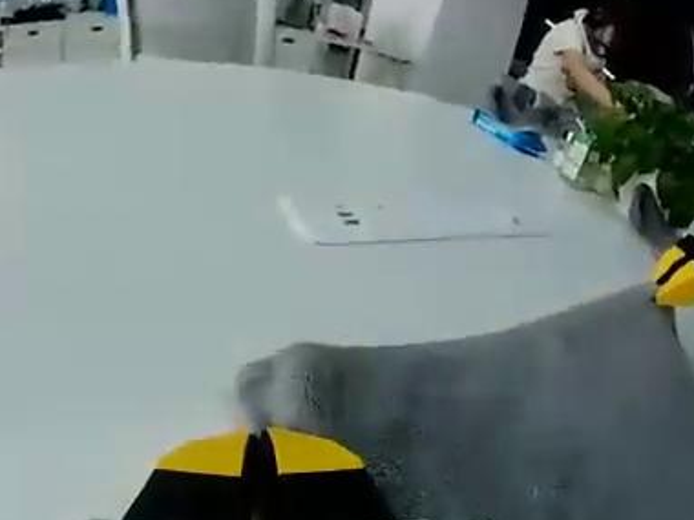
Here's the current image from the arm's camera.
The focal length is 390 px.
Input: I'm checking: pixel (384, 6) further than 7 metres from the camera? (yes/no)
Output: No.
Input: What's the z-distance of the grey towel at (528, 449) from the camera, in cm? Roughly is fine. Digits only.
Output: 14
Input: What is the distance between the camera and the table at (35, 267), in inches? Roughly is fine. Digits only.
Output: 6
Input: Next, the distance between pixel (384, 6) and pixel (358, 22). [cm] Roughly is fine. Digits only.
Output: 79
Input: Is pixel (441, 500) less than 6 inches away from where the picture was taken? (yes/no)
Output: Yes.
